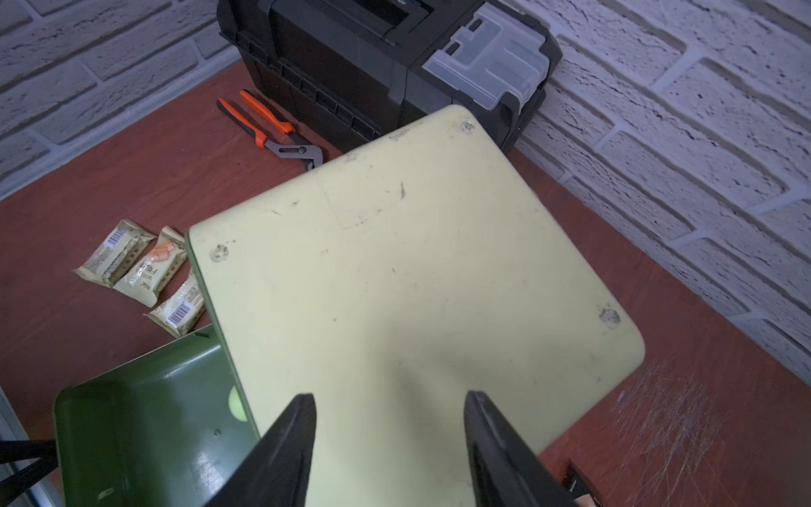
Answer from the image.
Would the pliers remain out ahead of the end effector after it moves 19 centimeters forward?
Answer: yes
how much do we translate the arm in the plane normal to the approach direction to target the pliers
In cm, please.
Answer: 14.4 centimeters to the left and 2.0 centimeters up
